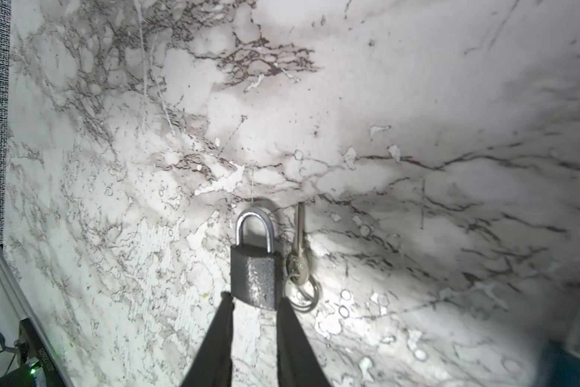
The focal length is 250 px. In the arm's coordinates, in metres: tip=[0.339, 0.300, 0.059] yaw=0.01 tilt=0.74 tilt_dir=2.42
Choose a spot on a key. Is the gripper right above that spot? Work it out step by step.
Key: at (298, 242)
Going straight down, the gripper lands at: (302, 272)
Error right in the image ≈ -0.003 m
Error up in the image ≈ 0.013 m
Image right, in the arm's axes = (cos(yaw), sin(yaw)) = (cos(0.01), sin(0.01)) = (1.000, 0.010)
Image up, in the arm's axes = (-sin(yaw), cos(yaw)) = (-0.010, 1.000)
Move = error right × image right + error up × image up = -0.003 × (1.000, 0.010) + 0.013 × (-0.010, 1.000) = (-0.003, 0.013) m
Goal = tip + move = (0.339, 0.300) + (-0.003, 0.013) = (0.336, 0.313) m
Length of the move = √((-0.003)² + 0.013²) = 0.013 m
Lined up (within 0.02 m)? 0.013 < 0.02, so yes
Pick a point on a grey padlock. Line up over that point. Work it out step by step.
Grey padlock: at (252, 269)
Going straight down, the gripper lands at: (302, 272)
Error right in the image ≈ -0.026 m
Error up in the image ≈ -0.002 m
Image right, in the arm's axes = (cos(yaw), sin(yaw)) = (cos(0.01), sin(0.01)) = (1.000, 0.010)
Image up, in the arm's axes = (-sin(yaw), cos(yaw)) = (-0.010, 1.000)
Move = error right × image right + error up × image up = -0.026 × (1.000, 0.010) + (-0.002) × (-0.010, 1.000) = (-0.026, -0.002) m
Goal = tip + move = (0.339, 0.300) + (-0.026, -0.002) = (0.313, 0.298) m
Length of the move = √((-0.026)² + (-0.002)²) = 0.026 m
Lined up already (within 0.02 m)? 0.026 ≥ 0.02, so no
